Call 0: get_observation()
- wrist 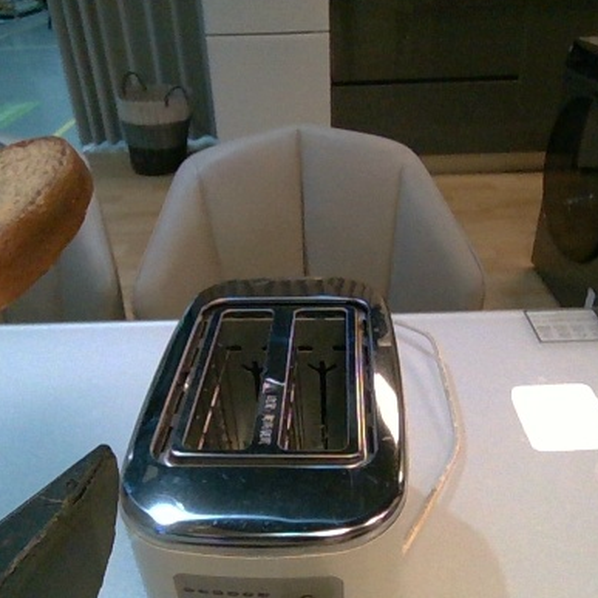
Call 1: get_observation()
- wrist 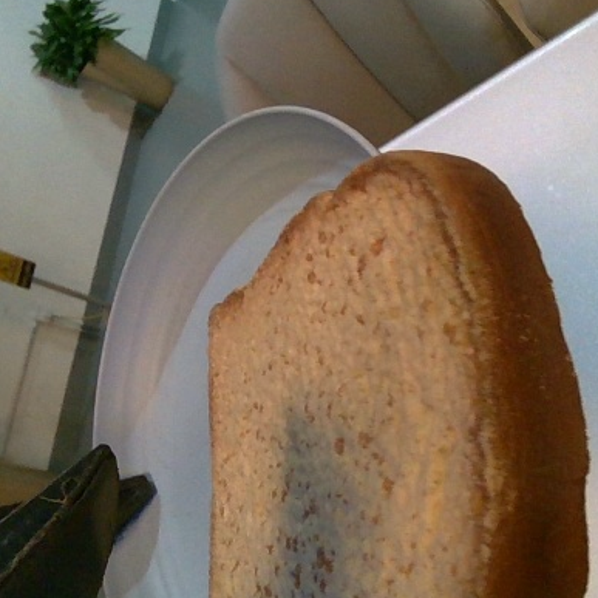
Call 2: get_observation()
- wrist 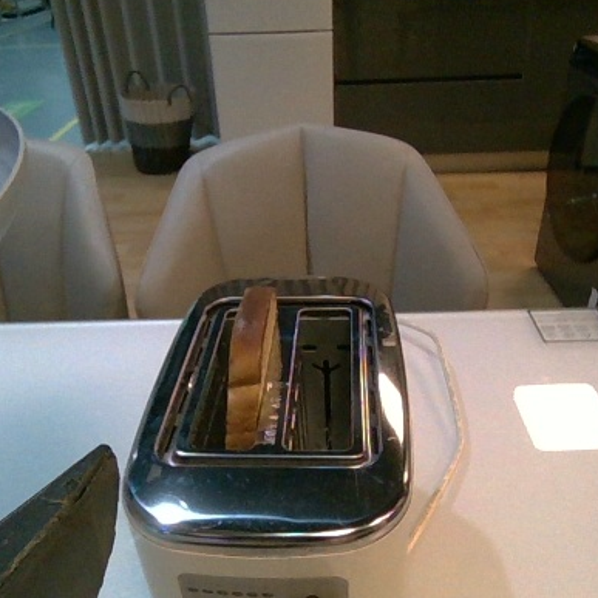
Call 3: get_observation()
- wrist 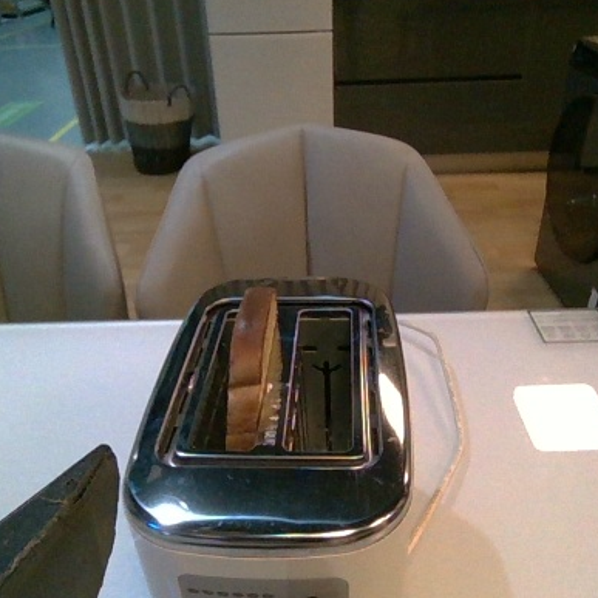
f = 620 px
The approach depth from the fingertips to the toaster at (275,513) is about 132 mm.
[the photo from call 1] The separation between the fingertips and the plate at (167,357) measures 200 mm.
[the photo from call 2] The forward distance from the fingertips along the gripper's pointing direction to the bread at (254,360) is 215 mm.
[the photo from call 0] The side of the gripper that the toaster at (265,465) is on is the left.
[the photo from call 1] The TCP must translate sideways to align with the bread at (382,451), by 3 mm right.
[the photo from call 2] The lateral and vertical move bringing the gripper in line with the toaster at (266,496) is 34 mm left and 148 mm down.
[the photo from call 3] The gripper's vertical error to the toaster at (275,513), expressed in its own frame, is 149 mm down.
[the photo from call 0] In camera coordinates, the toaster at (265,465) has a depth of 315 mm.
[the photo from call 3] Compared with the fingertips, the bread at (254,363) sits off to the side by 45 mm left.
